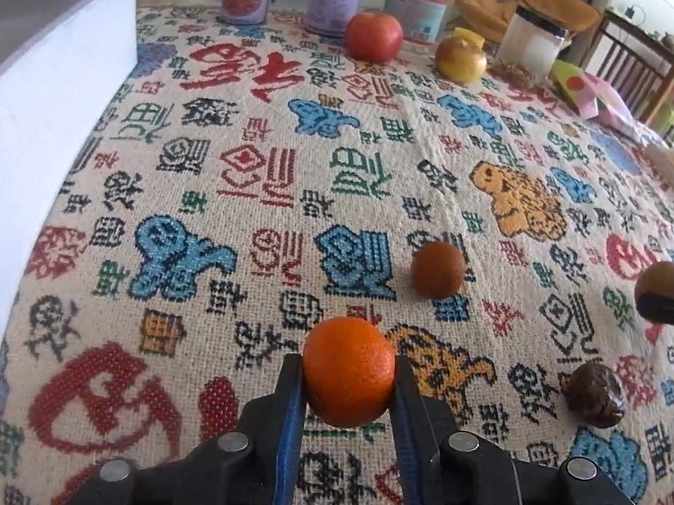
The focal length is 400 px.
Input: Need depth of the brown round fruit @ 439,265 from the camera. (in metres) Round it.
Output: Maybe 0.20 metres.
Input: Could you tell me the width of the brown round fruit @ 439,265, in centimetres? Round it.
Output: Somewhere near 3 centimetres.
